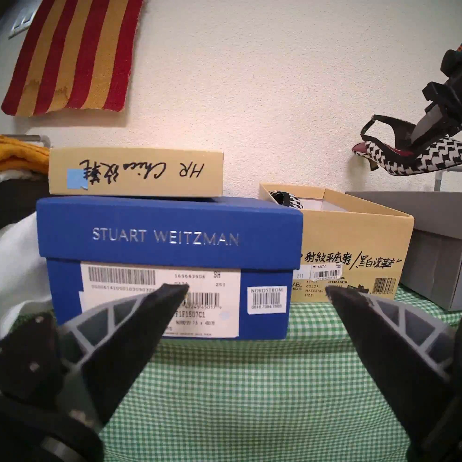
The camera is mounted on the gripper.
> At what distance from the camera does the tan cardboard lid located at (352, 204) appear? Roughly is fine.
approximately 347 mm
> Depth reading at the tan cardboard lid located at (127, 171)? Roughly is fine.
approximately 177 mm
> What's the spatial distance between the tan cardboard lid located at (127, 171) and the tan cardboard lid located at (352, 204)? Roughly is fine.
approximately 307 mm
